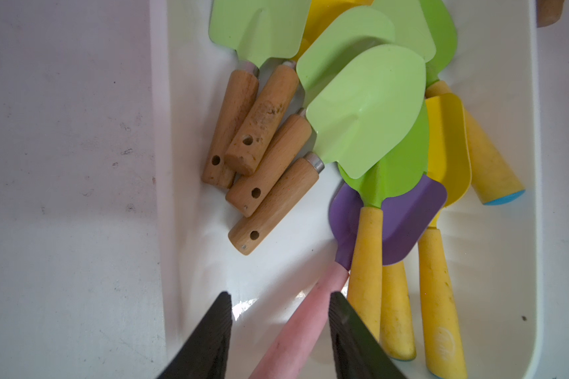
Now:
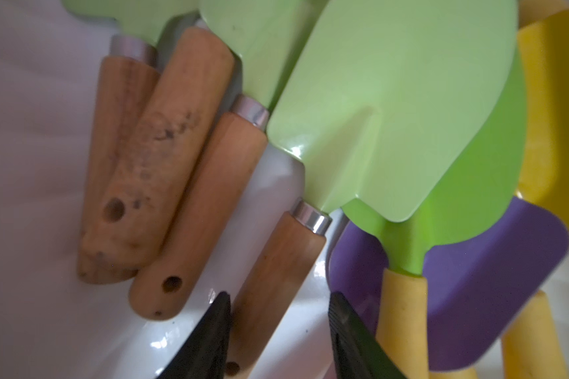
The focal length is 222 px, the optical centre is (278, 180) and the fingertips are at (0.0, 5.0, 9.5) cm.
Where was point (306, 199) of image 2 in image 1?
[314, 152]
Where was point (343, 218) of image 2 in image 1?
[342, 179]
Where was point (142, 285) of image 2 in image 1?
[240, 190]
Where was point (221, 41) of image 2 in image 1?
[297, 75]
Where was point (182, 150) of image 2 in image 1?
[276, 121]
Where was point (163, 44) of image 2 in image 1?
[262, 69]
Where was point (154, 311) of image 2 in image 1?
[244, 205]
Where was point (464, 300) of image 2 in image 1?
[401, 227]
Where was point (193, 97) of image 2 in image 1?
[283, 98]
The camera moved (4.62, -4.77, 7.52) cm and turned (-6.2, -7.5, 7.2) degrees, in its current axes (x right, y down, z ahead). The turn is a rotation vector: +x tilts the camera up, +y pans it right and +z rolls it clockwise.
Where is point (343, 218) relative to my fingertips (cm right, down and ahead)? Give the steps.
Match in image 1: (342, 179)
Lens distortion: small
Without the rotation = (342, 179) rotated by (6.2, 7.5, -7.2) degrees = (373, 144)
Parallax in y = 144 - 218 = -74 px
Pixels from centre = 144 - 180 = -36 px
Depth = (focal length × move down - pixels from centre × move ahead) / parallax = (222 × (-4.77) - (-36) × 7.52) / (-74) = (-1058.94 - (-270.72)) / (-74) = -788.22 / (-74) = 10.7 cm
Right of the camera = (x - centre x) × depth / focal length = (343 - 278) × 10.7 / 222 = 3.1 cm
Down from the camera = (y - centre y) × depth / focal length = (218 - 180) × 10.7 / 222 = 1.8 cm
Offset = (right, down, depth) - fingertips = (3.1, 1.8, 10.7) - (0.0, 5.0, 9.5) = (3.1, -3.2, 1.2) cm
Between the fingers? no
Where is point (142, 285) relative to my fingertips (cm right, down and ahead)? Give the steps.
Match in image 1: (240, 190)
Lens distortion: small
Without the rotation = (240, 190) rotated by (6.2, 7.5, -7.2) degrees = (269, 169)
Parallax in x = 269 - 142 = 127 px
Pixels from centre = 269 - 278 = -9 px
Depth = (focal length × move right - pixels from centre × move ahead) / parallax = (222 × 4.62 - (-9) × 7.52) / 127 = (1025.64 - (-67.68)) / 127 = 1093.32 / 127 = 8.6 cm
Right of the camera ≈ -5.3 cm
Down from the camera ≈ 3.8 cm
Offset = (right, down, depth) - fingertips = (-5.3, 3.8, 8.6) - (0.0, 5.0, 9.5) = (-5.3, -1.2, -0.9) cm
Between the fingers? no
